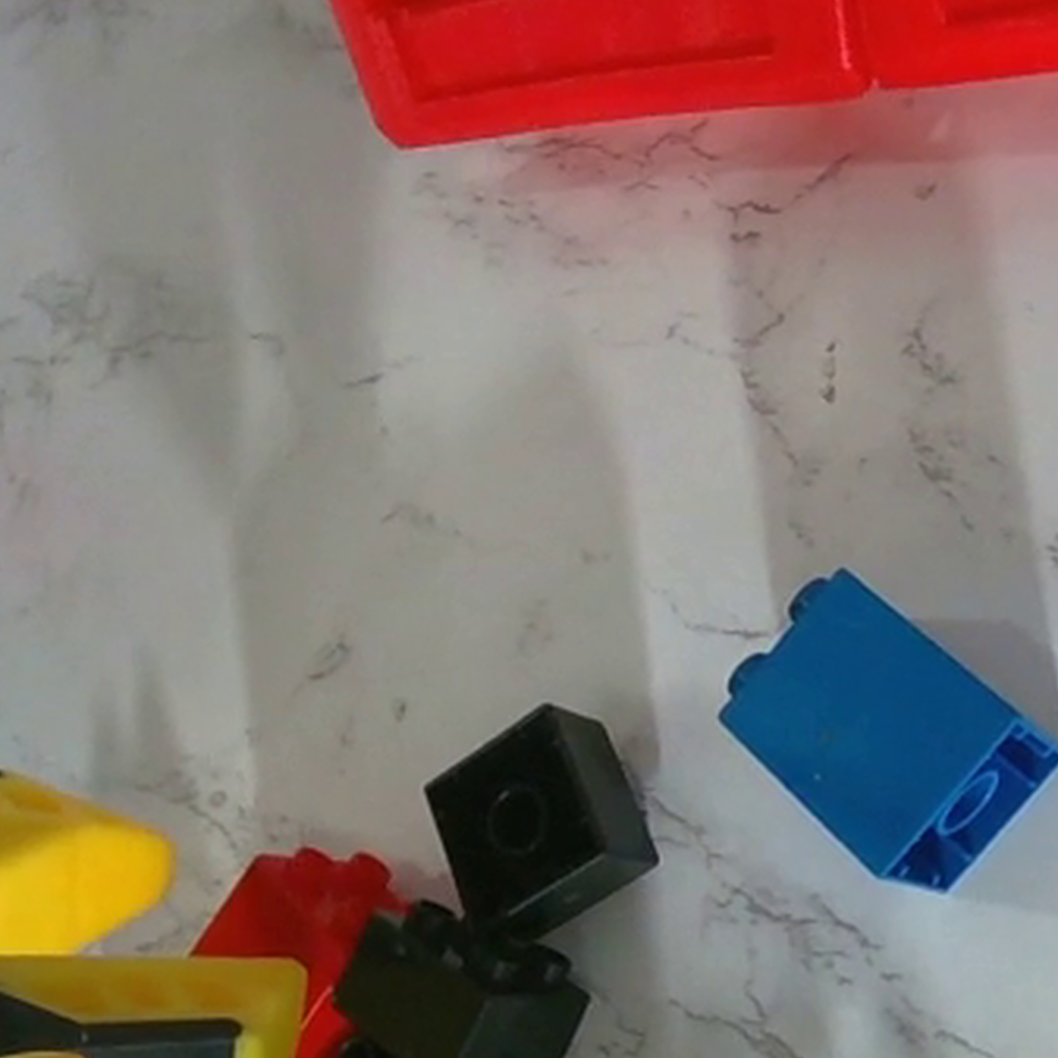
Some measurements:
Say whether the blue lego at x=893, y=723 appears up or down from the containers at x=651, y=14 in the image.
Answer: down
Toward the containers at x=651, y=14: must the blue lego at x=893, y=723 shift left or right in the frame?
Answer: left
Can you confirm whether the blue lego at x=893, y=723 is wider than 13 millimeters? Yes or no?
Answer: yes
